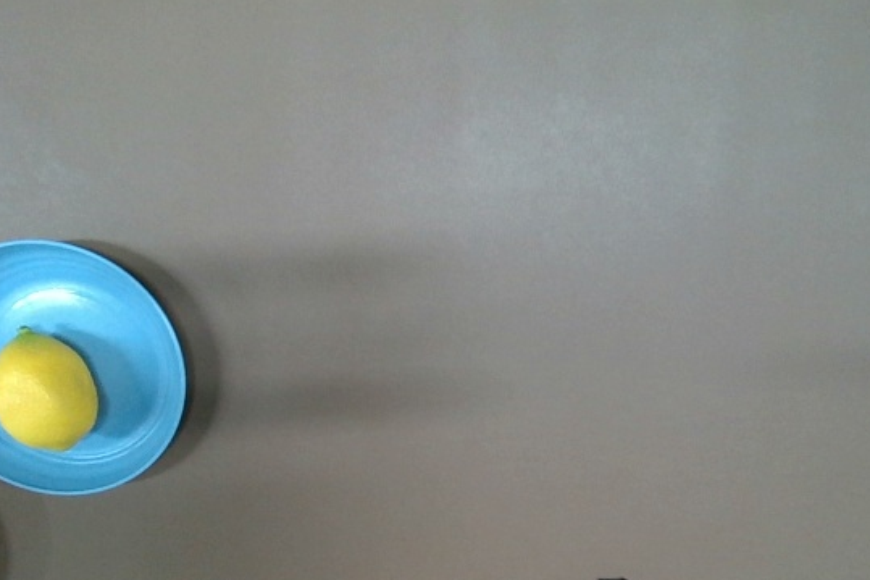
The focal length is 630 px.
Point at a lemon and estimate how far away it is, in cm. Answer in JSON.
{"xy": [42, 391], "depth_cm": 43.2}
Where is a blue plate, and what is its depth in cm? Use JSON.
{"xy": [134, 348], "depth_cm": 48.0}
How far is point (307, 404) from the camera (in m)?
0.50
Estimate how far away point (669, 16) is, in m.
0.45
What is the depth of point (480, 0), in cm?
44.1
